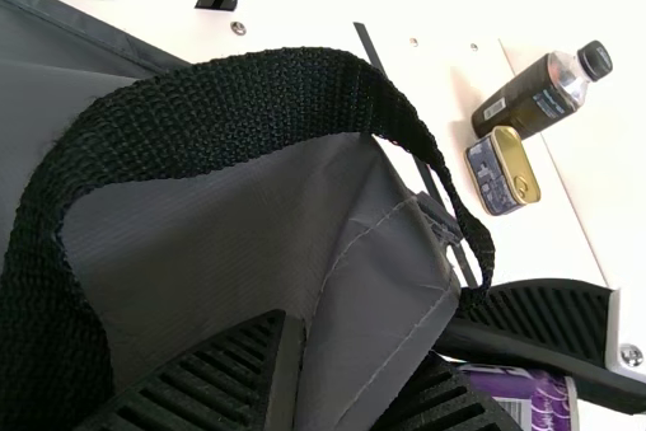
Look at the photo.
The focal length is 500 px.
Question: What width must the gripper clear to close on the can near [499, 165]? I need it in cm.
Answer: 6.8

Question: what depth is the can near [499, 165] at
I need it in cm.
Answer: 56.9

